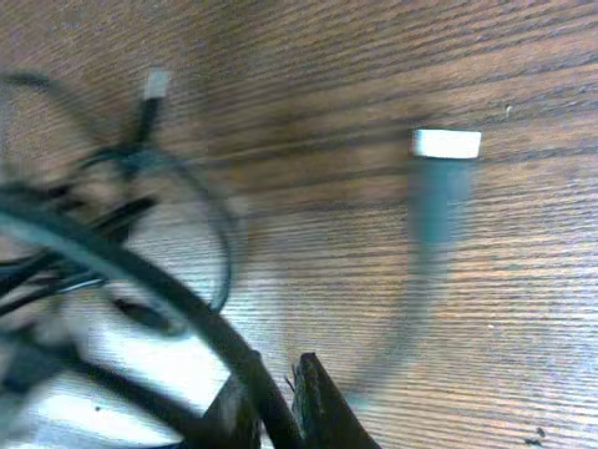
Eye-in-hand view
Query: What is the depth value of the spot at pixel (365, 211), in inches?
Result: ~4.9 in
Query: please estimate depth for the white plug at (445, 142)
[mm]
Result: ~110 mm
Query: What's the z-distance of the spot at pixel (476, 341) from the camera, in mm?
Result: ~119 mm
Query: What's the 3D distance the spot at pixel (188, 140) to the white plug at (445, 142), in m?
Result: ~0.088 m
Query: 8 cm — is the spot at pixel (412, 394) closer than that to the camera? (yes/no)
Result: No
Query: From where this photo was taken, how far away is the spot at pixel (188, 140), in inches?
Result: ~5.8 in
